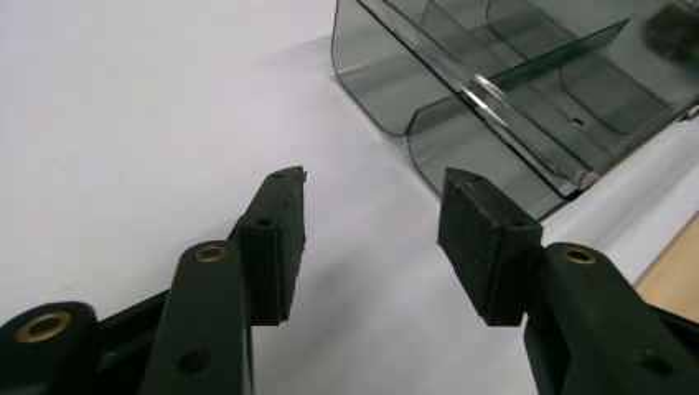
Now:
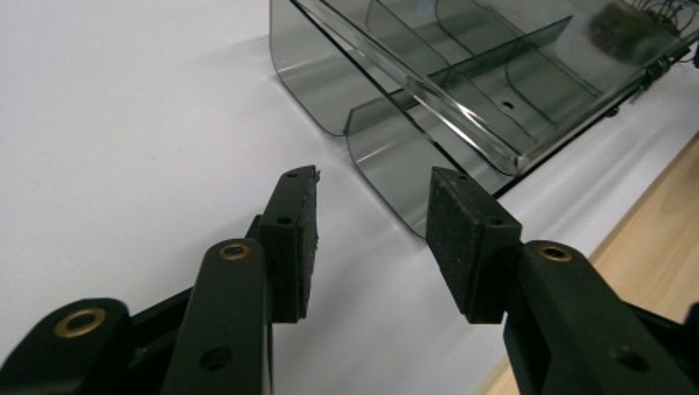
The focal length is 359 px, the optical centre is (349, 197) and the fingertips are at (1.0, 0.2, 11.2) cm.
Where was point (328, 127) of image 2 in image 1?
[388, 127]
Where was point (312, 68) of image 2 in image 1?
[373, 69]
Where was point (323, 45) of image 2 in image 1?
[388, 44]
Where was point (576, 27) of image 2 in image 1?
[631, 30]
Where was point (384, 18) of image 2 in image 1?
[440, 20]
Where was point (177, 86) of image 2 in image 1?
[241, 85]
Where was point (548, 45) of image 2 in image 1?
[601, 48]
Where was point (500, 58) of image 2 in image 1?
[554, 62]
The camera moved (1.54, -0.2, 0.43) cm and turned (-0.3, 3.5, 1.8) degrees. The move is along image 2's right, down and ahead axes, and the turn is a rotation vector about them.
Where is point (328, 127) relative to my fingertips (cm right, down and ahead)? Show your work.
Match in image 1: (388, 127)
Lens distortion: small
Without the rotation = (388, 127) rotated by (0.3, -3.5, -1.8) degrees = (364, 125)
Shift in x = 364 - 328 = 36 px
Pixels from centre = 364 - 349 = 15 px
Depth = (focal length * move right - pixels from centre * move ahead) / shift = (359 * 1.54 - 15 * 0.43) / 36 = (552.86 - 6.45) / 36 = 546.41 / 36 = 15.2 cm
Right of the camera = (x - centre x) * depth / focal length = (328 - 349) * 15.2 / 359 = -0.9 cm
Down from the camera = (y - centre y) * depth / focal length = (127 - 197) * 15.2 / 359 = -3.0 cm
From the fingertips = (right, down, depth) - fingertips = (-0.9, -3.0, 15.2) - (1.0, 0.2, 11.2) = (-1.9, -3.2, 4.0) cm
Is that point where the fingertips would close? no
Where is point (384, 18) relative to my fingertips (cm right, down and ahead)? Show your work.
Match in image 1: (440, 20)
Lens distortion: small
Without the rotation = (440, 20) rotated by (0.3, -3.5, -1.8) degrees = (412, 18)
Shift in x = 412 - 384 = 28 px
Pixels from centre = 412 - 349 = 63 px
Depth = (focal length * move right - pixels from centre * move ahead) / shift = (359 * 1.54 - 63 * 0.43) / 28 = (552.86 - 27.09) / 28 = 525.77 / 28 = 18.8 cm
Right of the camera = (x - centre x) * depth / focal length = (384 - 349) * 18.8 / 359 = 1.8 cm
Down from the camera = (y - centre y) * depth / focal length = (18 - 197) * 18.8 / 359 = -9.4 cm
From the fingertips = (right, down, depth) - fingertips = (1.8, -9.4, 18.8) - (1.0, 0.2, 11.2) = (0.8, -9.6, 7.6) cm
Is that point where the fingertips would close? no
